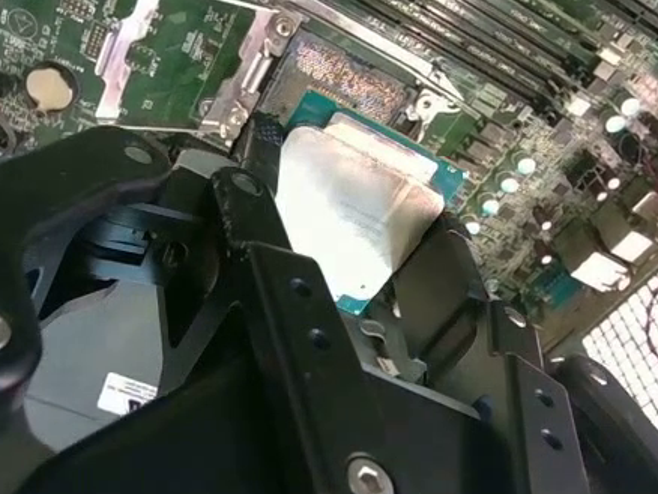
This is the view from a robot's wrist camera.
(1) In terms of depth, which comes first from the camera: the point at (516, 177) or the point at (132, 365)?
Solution: That's the point at (132, 365).
(2) What depth does the camera see the point at (48, 69) at? I need it in meters.
Solution: Approximately 0.248 m.
(3) Estimate the camera's range to the point at (559, 66). I need it in meters.
Solution: The point at (559, 66) sits about 0.252 m away.
(4) I want to know how far the point at (196, 72) is from the camera. I need it in meters.
Solution: The depth is 0.255 m.
(5) Guess how far the point at (57, 104) is from the lens. I need it in meters.
Solution: Estimated at 0.258 m.
(6) Camera-to-point at (140, 314) range? I need it in meters.
Solution: That's 0.248 m.
